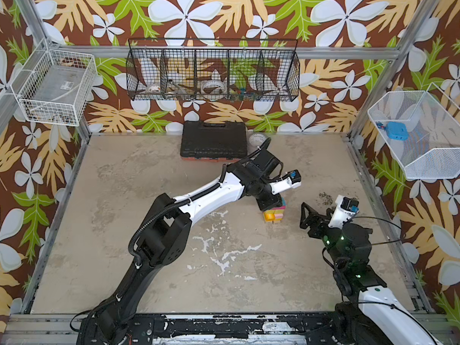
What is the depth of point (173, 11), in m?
0.857
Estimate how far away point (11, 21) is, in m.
0.796
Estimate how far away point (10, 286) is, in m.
0.777
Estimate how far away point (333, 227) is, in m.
0.742
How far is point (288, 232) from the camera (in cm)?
94.5
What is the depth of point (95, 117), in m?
1.212
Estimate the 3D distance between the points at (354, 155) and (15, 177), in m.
1.252
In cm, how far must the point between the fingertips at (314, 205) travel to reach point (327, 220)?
10.3
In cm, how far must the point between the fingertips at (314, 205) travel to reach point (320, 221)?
10.8
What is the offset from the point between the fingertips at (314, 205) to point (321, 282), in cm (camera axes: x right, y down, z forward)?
2.2, 23.3, -0.1
